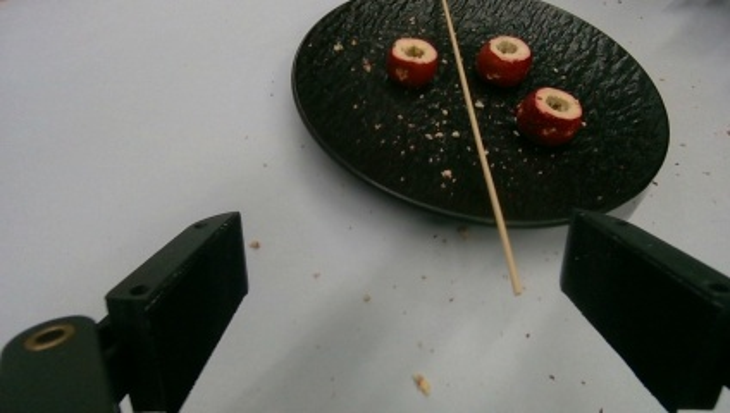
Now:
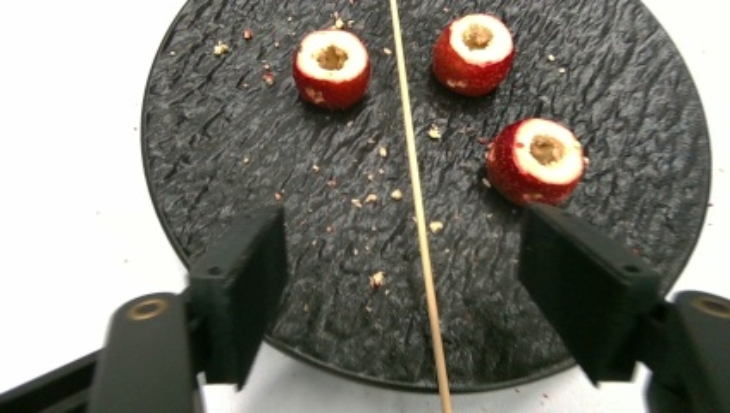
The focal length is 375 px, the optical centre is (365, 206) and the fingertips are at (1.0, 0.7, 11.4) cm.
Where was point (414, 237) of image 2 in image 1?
[469, 156]
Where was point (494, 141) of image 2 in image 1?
[521, 101]
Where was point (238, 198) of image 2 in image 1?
[351, 125]
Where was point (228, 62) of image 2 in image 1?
[342, 56]
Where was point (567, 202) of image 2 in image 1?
[572, 139]
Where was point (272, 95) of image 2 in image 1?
[369, 77]
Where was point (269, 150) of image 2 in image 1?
[369, 104]
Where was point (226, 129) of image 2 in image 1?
[341, 89]
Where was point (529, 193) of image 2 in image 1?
[547, 128]
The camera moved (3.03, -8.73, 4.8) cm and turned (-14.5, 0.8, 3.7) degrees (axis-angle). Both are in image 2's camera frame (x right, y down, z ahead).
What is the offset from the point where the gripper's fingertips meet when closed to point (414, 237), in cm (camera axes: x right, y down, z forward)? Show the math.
Match in image 1: (469, 156)
Lens distortion: small
With the camera's turn undone = (469, 156) rotated by (14.5, -0.8, -3.7) degrees = (464, 47)
Disparity in y = 47 - 237 = -190 px
Pixels from centre = 47 - 206 = -159 px
Depth = (focal length * move down - pixels from centre * move ahead) / disparity = (375 * (-8.73) - (-159) * 4.8) / (-190) = (-3273.75 - (-763.2)) / (-190) = -2510.55 / (-190) = 13.2 cm
Right of the camera = (x - centre x) * depth / focal length = (414 - 365) * 13.2 / 375 = 1.7 cm
Down from the camera = (y - centre y) * depth / focal length = (237 - 206) * 13.2 / 375 = 1.1 cm
From the fingertips = (right, down, depth) - fingertips = (1.7, 1.1, 13.2) - (1.0, 0.7, 11.4) = (0.7, 0.4, 1.8) cm
Between the fingers? no
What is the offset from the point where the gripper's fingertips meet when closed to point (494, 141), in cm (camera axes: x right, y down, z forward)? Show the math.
Match in image 1: (521, 101)
Lens distortion: small
With the camera's turn undone = (521, 101) rotated by (14.5, -0.8, -3.7) degrees = (522, -22)
Disparity in y = -22 - 141 = -163 px
Pixels from centre = -22 - 206 = -228 px
Depth = (focal length * move down - pixels from centre * move ahead) / disparity = (375 * (-8.73) - (-228) * 4.8) / (-163) = (-3273.75 - (-1094.4)) / (-163) = -2179.35 / (-163) = 13.4 cm
Right of the camera = (x - centre x) * depth / focal length = (494 - 365) * 13.4 / 375 = 4.6 cm
Down from the camera = (y - centre y) * depth / focal length = (141 - 206) * 13.4 / 375 = -2.3 cm
From the fingertips = (right, down, depth) - fingertips = (4.6, -2.3, 13.4) - (1.0, 0.7, 11.4) = (3.6, -3.0, 2.0) cm
Between the fingers? no
